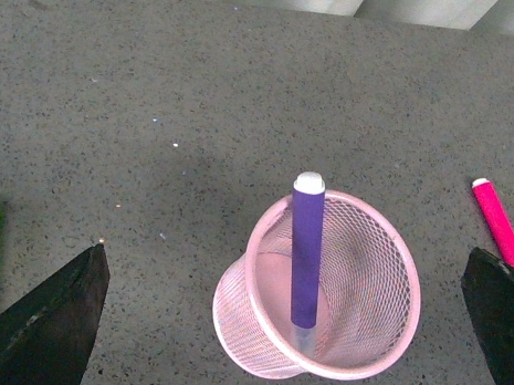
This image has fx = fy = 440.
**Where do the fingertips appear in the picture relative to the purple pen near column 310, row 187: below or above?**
Below.

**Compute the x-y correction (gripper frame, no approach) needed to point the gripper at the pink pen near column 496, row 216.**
209mm right / 150mm down.

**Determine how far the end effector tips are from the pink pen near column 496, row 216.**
Approx. 344mm.

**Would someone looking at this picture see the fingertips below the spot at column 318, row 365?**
No.

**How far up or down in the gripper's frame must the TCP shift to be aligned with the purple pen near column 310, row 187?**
38mm down.

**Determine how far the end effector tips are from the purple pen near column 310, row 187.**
Approx. 106mm.

